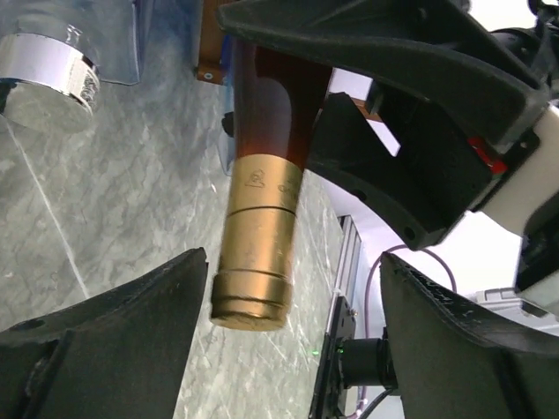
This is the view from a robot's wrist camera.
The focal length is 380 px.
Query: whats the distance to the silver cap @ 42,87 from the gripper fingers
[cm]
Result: 10.7
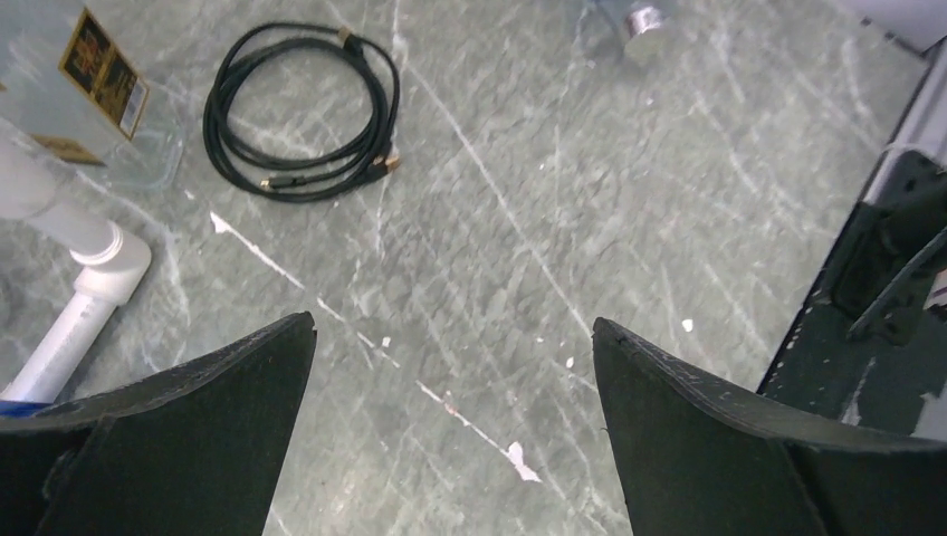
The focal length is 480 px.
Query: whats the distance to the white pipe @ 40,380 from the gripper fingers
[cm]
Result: 32.4
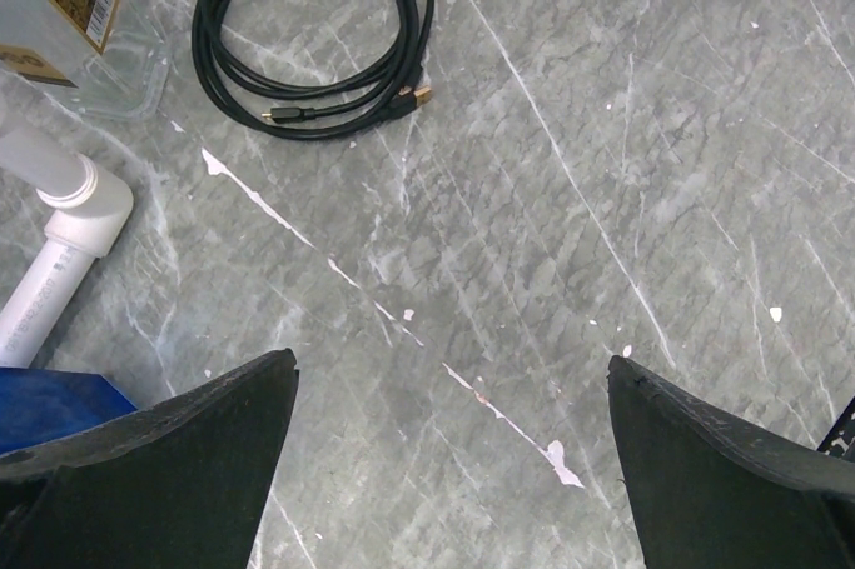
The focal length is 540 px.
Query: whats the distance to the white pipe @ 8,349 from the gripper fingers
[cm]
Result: 29.9
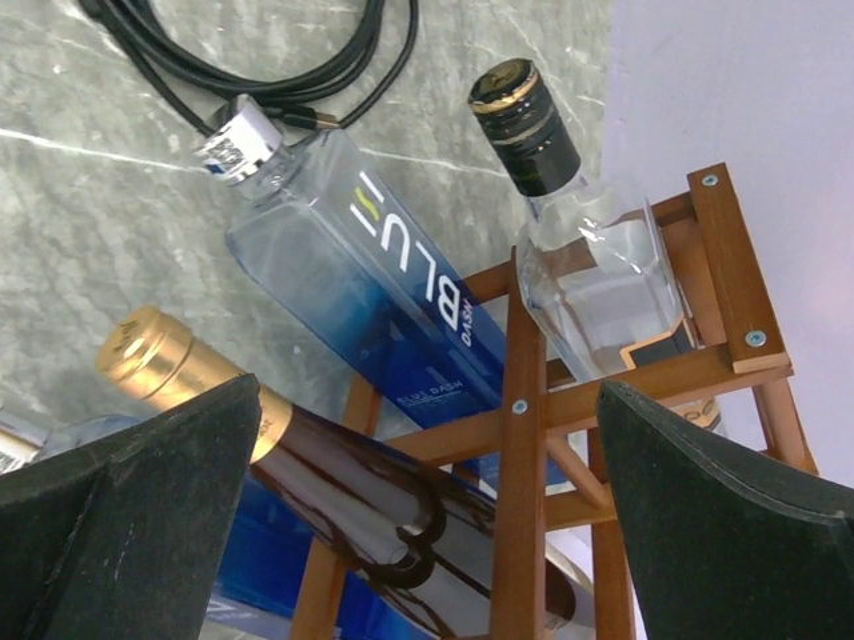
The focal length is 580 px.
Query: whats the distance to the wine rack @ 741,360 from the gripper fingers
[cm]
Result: 14.9
